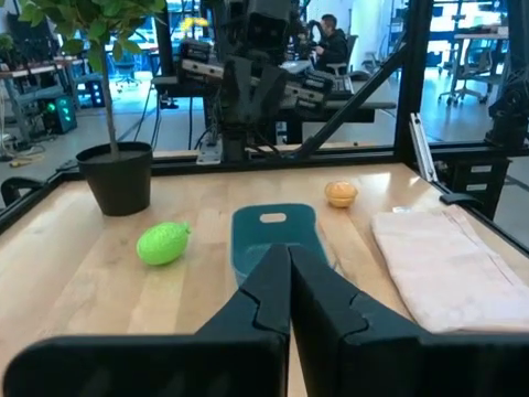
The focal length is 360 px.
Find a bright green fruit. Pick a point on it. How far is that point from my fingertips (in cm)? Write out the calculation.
Where the fingertips would meet: pixel (291, 264), depth ≈ 11.0 cm
Bright green fruit: pixel (161, 244), depth ≈ 44.1 cm
Ahead = object depth - fingertip depth = 44.1 - 11.0 = 33.1 cm
Right of the fingertips ≈ -13.0 cm
Down from the fingertips ≈ 3.3 cm
Distance = √(ahead² + right² + down²) = √(33.1² + (-13.0)² + 3.3²) = 35.7 cm
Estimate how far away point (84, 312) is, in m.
0.382
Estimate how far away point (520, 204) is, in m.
2.581
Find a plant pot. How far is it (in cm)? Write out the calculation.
Location: (117, 176)
Edges: (86, 179), (150, 179)
Size in the image = 150 - 86 = 64 px
Actual size ≈ 9.7 cm
Distance from the camera = focal length · actual size / size in the image = 360 · 9.7 / 64 = 54.6 cm
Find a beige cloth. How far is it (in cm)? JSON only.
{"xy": [465, 293], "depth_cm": 35.9}
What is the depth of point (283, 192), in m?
0.657
